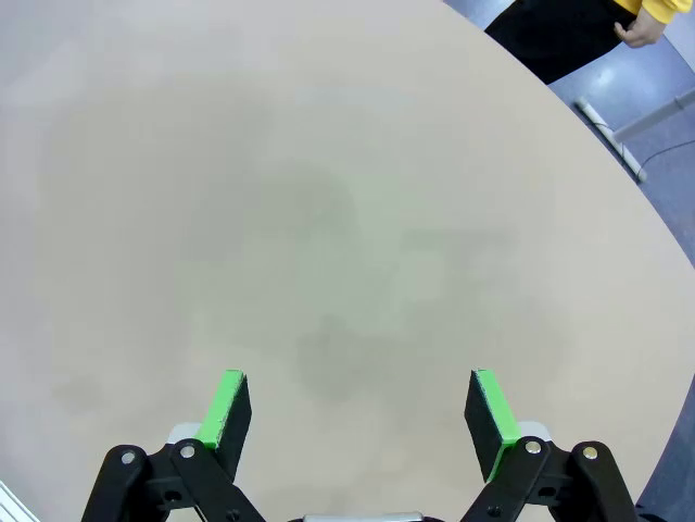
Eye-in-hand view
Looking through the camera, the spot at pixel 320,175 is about 27.4 centimetres away.
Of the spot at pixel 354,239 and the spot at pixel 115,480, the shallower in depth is the spot at pixel 115,480.
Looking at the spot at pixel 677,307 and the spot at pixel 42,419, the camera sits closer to the spot at pixel 42,419.
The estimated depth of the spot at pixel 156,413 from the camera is 23.3 centimetres.
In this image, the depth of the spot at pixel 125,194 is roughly 24.7 centimetres.
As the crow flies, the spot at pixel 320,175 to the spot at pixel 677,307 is 40.6 centimetres.
